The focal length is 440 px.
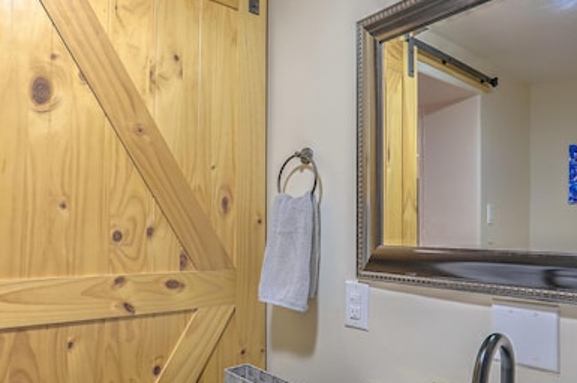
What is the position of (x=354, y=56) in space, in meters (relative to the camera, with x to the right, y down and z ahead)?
(0.19, -0.40, 1.35)

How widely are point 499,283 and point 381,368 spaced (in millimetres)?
419

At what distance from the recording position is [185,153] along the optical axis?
144cm

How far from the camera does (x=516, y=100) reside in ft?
3.37

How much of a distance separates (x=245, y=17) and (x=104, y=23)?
0.52m

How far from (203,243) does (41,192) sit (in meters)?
0.52

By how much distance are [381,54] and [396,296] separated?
26.6 inches

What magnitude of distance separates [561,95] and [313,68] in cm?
75

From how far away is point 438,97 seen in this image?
1.17 metres

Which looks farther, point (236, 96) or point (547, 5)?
point (236, 96)

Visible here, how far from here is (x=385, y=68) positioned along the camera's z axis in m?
1.26

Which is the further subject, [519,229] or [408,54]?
[408,54]

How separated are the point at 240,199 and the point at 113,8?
715 millimetres

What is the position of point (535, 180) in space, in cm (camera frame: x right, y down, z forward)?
(53, -2, 96)

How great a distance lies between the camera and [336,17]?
141cm

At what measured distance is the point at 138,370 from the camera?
4.25 feet

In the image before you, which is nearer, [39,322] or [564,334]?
[564,334]

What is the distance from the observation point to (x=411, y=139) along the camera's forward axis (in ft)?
3.97

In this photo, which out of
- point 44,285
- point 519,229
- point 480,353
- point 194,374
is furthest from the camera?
point 194,374

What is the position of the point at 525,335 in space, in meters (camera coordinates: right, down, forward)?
(0.49, 0.30, 0.91)

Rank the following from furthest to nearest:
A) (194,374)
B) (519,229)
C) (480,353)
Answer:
(194,374), (519,229), (480,353)

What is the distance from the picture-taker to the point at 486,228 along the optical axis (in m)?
1.03

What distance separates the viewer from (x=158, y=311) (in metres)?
1.35
